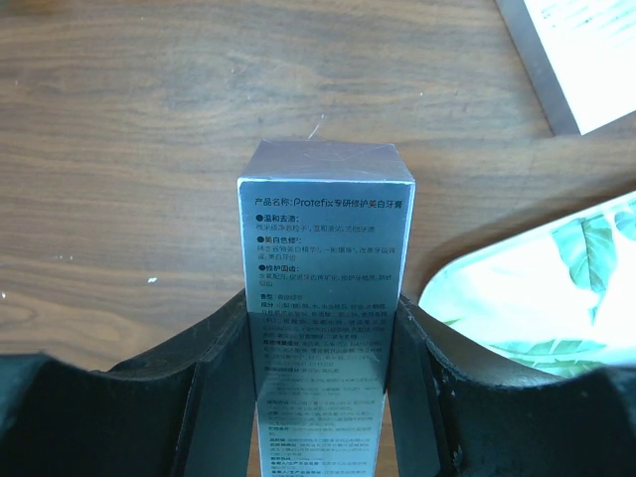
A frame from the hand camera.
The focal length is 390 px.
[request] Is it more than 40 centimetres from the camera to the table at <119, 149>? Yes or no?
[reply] No.
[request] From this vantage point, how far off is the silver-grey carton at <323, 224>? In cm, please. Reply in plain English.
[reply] Seen from the camera, the silver-grey carton at <323, 224> lies at a depth of 10.2 centimetres.
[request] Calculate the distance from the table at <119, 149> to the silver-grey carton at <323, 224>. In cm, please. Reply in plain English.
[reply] Measured point to point, the table at <119, 149> and the silver-grey carton at <323, 224> are 24.3 centimetres apart.
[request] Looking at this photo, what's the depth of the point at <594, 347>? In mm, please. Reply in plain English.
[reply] The point at <594, 347> is at a depth of 245 millimetres.
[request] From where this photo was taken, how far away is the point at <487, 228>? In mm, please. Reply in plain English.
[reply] Measured from the camera, the point at <487, 228> is 246 millimetres away.
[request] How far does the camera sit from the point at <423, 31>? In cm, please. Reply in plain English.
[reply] Seen from the camera, the point at <423, 31> lies at a depth of 22.6 centimetres.
